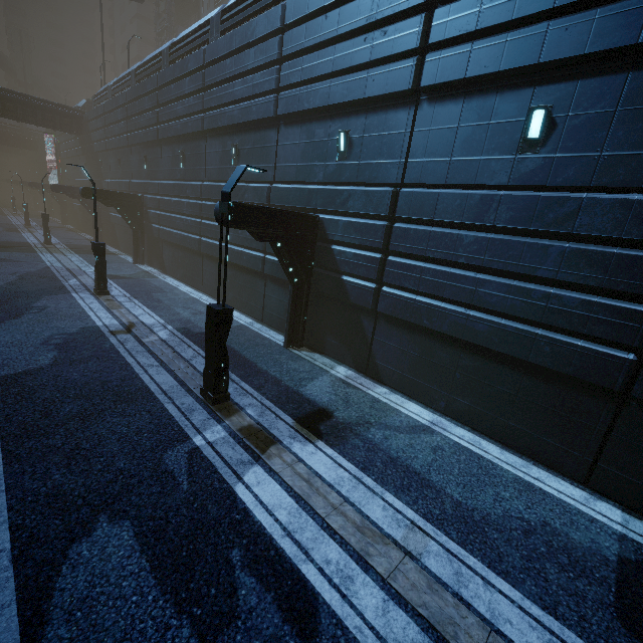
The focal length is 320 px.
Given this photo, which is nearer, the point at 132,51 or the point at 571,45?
the point at 571,45

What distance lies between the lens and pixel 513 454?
306 inches

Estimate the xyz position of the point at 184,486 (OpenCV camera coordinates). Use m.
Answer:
(-2.39, 2.88, 5.61)

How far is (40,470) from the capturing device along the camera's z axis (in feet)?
18.1

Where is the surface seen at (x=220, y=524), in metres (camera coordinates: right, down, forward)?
(-1.58, 3.17, 5.02)

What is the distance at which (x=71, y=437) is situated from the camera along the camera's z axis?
636 centimetres

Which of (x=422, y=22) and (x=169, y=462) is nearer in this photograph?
(x=169, y=462)

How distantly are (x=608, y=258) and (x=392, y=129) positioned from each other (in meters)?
6.28

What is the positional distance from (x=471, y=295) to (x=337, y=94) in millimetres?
7561

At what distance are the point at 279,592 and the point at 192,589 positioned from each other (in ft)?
3.67

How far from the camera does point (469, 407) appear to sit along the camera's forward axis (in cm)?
852

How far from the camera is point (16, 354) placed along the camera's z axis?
9148mm

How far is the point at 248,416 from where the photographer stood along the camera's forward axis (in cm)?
784

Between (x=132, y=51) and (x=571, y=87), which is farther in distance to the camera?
(x=132, y=51)

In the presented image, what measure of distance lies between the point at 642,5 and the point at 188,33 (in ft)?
64.3

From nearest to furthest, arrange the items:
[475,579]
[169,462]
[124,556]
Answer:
[124,556] < [475,579] < [169,462]

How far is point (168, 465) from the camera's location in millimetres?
6008

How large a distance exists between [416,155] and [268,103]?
7.06 metres

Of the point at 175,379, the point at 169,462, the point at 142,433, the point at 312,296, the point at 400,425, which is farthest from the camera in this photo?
the point at 312,296

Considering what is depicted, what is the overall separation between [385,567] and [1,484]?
617 centimetres

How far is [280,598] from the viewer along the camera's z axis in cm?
416

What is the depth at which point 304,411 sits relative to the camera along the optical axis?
8.34 metres

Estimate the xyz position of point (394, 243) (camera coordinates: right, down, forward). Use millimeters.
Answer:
(2105, -2250, 9289)
